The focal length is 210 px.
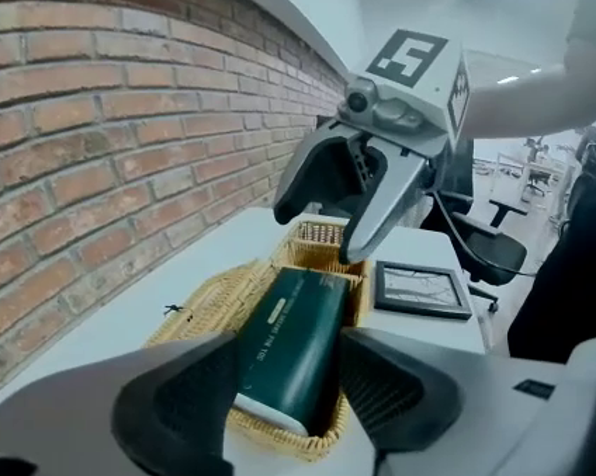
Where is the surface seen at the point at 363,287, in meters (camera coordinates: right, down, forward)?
(0.072, 0.055, 0.227)

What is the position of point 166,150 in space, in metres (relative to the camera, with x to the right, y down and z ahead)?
(-0.278, -0.184, 0.380)

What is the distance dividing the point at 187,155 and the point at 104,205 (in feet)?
0.719

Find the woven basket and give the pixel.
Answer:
[281,435]

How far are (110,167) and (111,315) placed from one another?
0.852 feet

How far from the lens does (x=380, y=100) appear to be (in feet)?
0.473

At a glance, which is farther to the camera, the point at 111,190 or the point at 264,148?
the point at 264,148

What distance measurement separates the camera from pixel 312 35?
721 millimetres

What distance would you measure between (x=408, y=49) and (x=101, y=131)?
1.428 ft

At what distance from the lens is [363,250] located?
12.3 centimetres

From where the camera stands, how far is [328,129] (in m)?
0.185

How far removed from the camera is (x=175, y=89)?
1.161 feet

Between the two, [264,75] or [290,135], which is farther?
[290,135]

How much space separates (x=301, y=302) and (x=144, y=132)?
41.8 cm

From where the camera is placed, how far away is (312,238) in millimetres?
358

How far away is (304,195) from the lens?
204 mm

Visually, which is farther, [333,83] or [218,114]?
[333,83]

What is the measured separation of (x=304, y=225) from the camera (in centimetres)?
36.5
